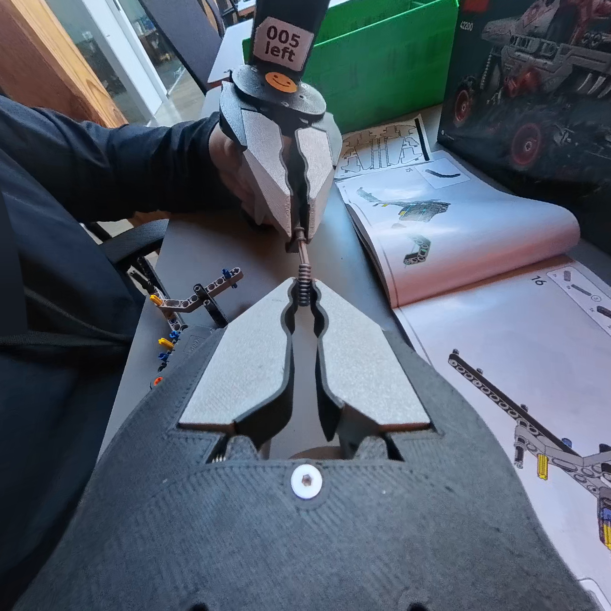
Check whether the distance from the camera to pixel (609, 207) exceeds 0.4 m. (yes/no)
No.
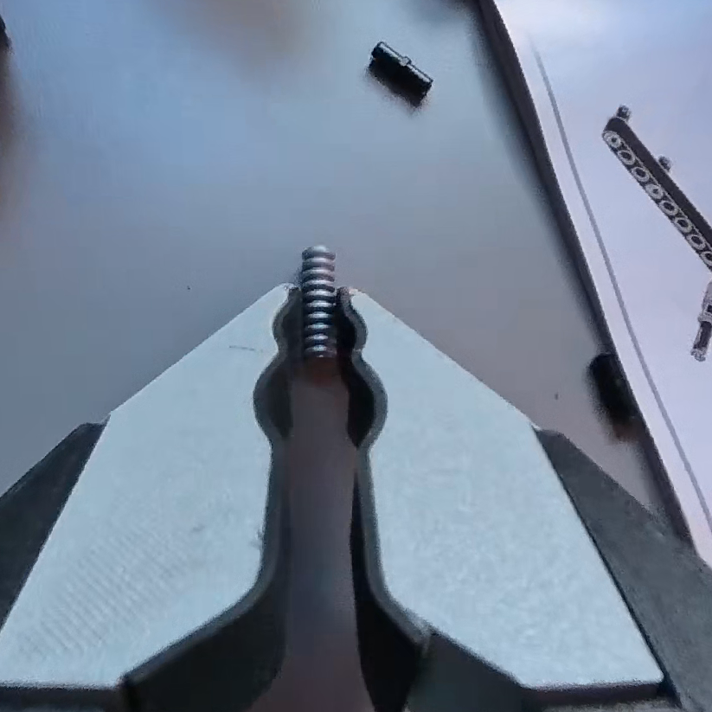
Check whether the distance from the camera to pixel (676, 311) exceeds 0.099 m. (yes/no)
Yes.
